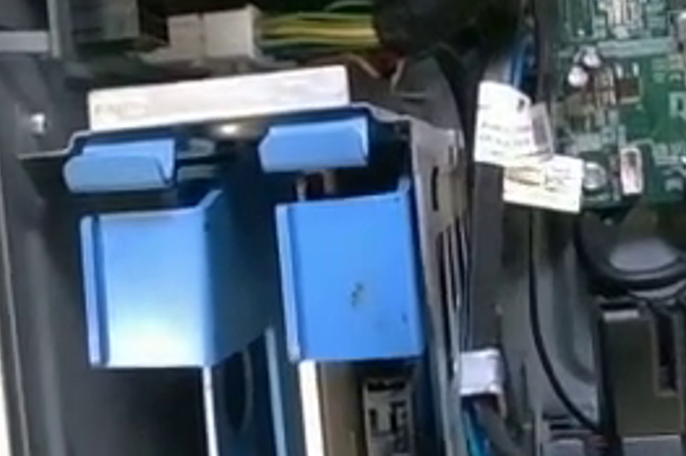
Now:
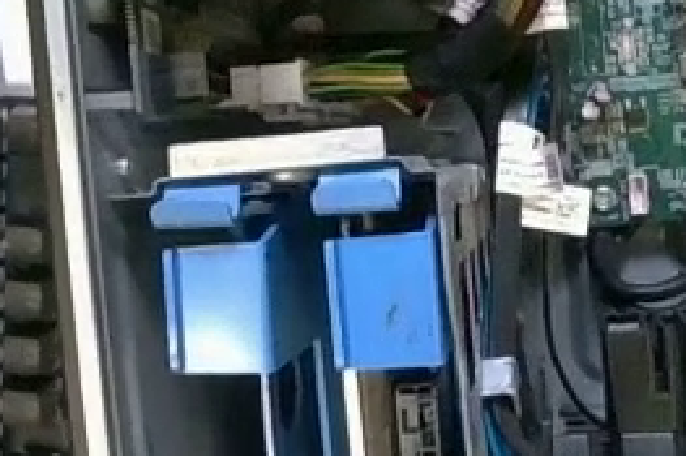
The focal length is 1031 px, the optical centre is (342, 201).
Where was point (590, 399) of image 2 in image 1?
[582, 401]
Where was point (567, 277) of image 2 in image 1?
[551, 266]
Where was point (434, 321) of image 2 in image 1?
[408, 302]
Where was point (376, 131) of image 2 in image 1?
[339, 73]
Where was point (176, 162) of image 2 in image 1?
[97, 112]
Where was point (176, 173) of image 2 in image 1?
[97, 125]
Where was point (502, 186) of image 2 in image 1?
[482, 155]
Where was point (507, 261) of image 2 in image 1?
[487, 243]
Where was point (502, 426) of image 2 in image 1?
[485, 428]
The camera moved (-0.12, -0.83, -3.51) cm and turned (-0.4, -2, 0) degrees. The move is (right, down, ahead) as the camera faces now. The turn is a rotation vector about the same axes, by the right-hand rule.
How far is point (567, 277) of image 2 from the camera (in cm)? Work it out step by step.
Same point in image 1: (551, 266)
Lens distortion: small
Without the rotation = (551, 266) rotated by (0.4, 2, 0) degrees = (589, 259)
Parallax in x = 589 − 567 = 22 px
Pixels from centre = 589 − 342 = 247 px
Depth = (focal length × move right − pixels from centre × move ahead) / parallax = (1031 × (-0.12) − 247 × (-3.51)) / 22 = (-123.72 − (-866.97)) / 22 = 743.25 / 22 = 33.8 cm
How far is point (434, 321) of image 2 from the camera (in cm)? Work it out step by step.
Same point in image 1: (408, 302)
Lens distortion: small
Without the rotation = (408, 302) rotated by (0.4, 2, 0) degrees = (444, 295)
Parallax in y = 295 − 321 = -26 px
Pixels from centre = 295 − 201 = 94 px
Depth = (focal length × move down − pixels from centre × move ahead) / parallax = (1031 × (-0.83) − 94 × (-3.51)) / (-26) = (-855.73 − (-329.94)) / (-26) = -525.79 / (-26) = 20.2 cm
